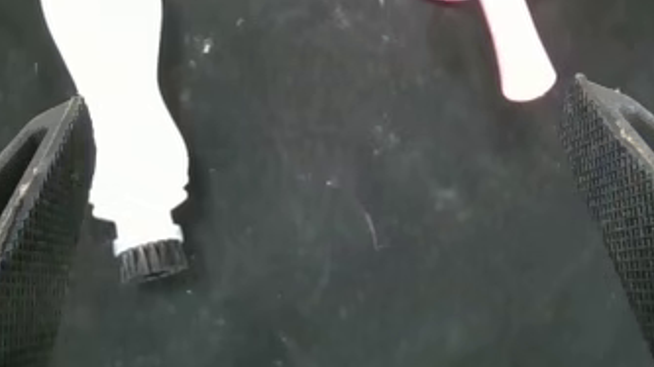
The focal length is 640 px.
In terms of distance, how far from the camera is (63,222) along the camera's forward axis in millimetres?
99

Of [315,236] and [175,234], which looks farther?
[315,236]

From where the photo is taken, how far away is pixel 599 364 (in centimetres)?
32.2

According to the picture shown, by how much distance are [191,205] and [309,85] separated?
0.082 meters

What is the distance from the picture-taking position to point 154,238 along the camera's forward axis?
0.772 ft

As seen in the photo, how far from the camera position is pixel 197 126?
279 millimetres

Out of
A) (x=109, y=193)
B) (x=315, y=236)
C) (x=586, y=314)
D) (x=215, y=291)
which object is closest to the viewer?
(x=109, y=193)

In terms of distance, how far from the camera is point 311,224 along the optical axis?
0.287 meters

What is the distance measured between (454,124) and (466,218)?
0.049 metres

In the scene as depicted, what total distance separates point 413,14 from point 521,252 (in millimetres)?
133

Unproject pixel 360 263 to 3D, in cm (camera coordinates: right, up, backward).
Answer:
(1.4, -3.5, -29.0)

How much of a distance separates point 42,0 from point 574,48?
288 mm

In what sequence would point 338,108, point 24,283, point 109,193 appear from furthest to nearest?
point 338,108
point 109,193
point 24,283

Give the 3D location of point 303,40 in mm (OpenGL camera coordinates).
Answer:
(-12, 71, -309)

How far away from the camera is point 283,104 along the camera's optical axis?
0.297 m

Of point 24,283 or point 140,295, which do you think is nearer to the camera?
point 24,283

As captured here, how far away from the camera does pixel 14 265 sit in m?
0.082

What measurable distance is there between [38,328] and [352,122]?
0.230m

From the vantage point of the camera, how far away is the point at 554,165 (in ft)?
1.131

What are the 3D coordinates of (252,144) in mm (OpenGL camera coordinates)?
(-34, 18, -286)

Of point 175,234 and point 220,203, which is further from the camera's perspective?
point 220,203

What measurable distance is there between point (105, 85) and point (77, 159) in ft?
0.493

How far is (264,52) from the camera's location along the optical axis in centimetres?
30.0
